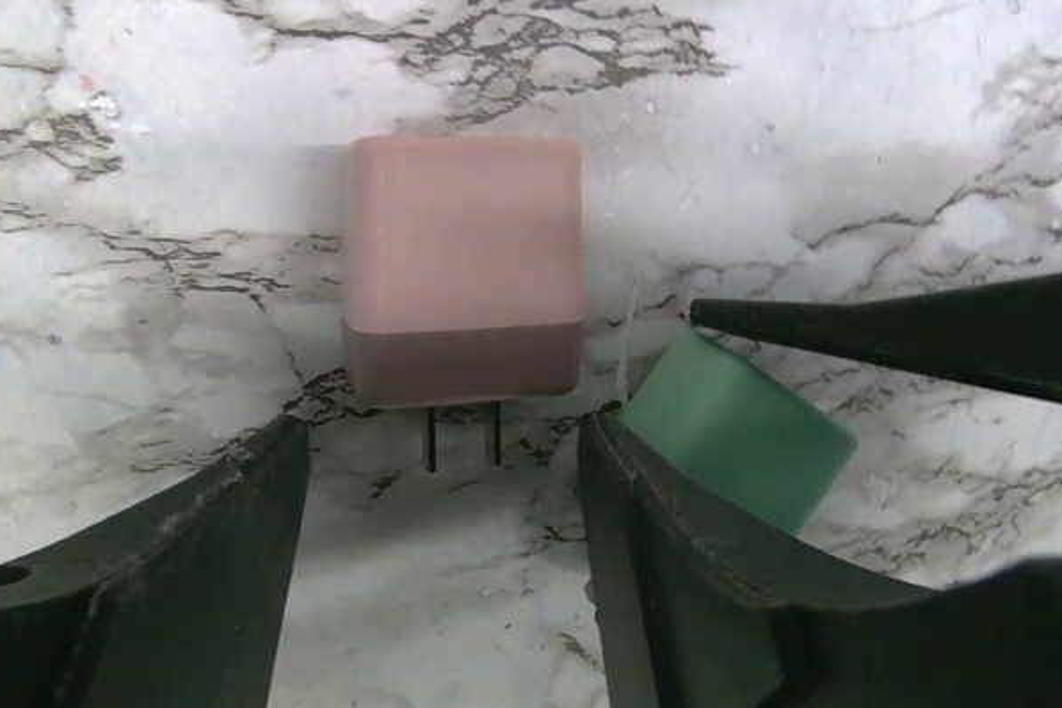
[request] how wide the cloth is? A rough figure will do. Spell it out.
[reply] no cloth in this image
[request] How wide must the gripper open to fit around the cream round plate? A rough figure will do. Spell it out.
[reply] not in frame
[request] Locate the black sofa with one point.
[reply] no black sofa in view
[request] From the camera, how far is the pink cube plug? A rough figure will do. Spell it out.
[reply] thirteen centimetres
